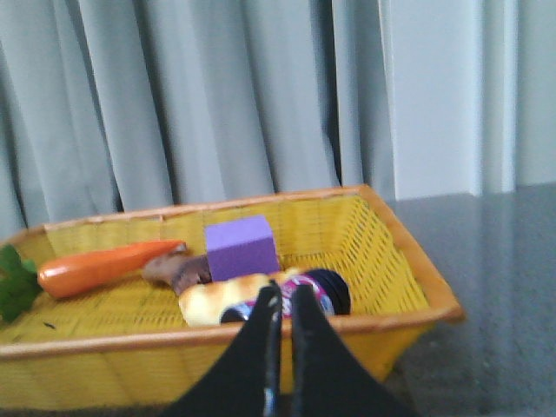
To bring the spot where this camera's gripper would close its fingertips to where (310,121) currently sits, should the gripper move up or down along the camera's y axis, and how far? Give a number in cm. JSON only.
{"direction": "up", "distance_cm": 14.9}

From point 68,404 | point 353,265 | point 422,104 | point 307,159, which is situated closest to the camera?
point 68,404

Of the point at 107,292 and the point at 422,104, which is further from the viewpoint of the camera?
the point at 422,104

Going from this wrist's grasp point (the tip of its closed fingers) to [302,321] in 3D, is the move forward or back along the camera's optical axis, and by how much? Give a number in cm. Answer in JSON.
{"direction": "back", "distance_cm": 2.7}

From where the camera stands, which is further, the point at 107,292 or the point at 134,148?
the point at 134,148

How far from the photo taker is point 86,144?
0.625 metres

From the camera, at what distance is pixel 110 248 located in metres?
0.487

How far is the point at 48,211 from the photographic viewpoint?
66.7 cm

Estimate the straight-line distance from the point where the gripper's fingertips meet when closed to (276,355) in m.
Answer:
0.034

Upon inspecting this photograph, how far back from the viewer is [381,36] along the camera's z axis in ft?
1.959

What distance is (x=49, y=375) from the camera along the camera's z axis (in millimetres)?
232

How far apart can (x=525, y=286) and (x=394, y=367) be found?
15.7 centimetres

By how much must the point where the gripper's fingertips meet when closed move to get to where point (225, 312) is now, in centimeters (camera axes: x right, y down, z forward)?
(-3.6, 3.9, 15.2)

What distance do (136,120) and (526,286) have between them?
530 mm

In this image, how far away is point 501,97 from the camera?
593 mm

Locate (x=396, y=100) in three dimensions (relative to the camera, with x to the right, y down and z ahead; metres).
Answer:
(0.165, -0.142, 0.610)

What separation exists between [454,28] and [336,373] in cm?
61.1

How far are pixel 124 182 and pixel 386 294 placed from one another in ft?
1.571

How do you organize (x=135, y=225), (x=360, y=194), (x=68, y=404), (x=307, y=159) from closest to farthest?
(x=68, y=404), (x=360, y=194), (x=135, y=225), (x=307, y=159)

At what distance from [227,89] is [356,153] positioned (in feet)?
0.702

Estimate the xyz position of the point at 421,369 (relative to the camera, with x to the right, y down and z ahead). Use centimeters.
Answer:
(8.9, 10.8, 27.3)

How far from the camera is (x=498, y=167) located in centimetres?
62.0

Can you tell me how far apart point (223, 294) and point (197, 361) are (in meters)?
0.095

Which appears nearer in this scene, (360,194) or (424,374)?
(424,374)

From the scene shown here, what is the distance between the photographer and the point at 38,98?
1.981 feet

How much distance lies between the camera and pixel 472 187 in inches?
24.88

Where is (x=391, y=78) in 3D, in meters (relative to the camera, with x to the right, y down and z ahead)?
(0.155, -0.170, 0.602)
